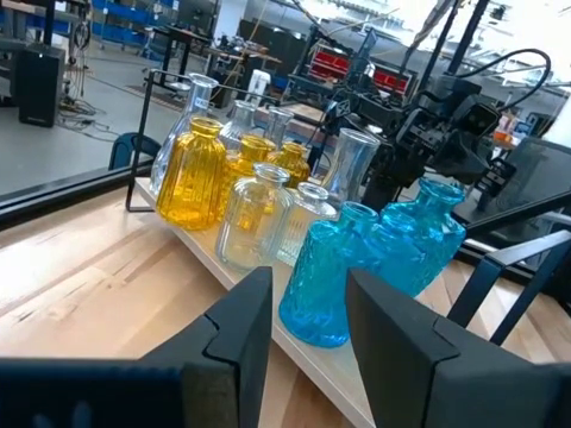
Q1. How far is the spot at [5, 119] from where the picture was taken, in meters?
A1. 3.001 meters

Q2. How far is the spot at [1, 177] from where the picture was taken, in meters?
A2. 2.184 meters

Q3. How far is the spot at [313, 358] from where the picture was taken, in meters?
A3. 0.288 meters

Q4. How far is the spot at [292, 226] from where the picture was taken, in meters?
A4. 0.399 meters

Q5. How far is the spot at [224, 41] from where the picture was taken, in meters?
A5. 4.510 meters

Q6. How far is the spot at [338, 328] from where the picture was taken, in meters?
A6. 0.306 meters

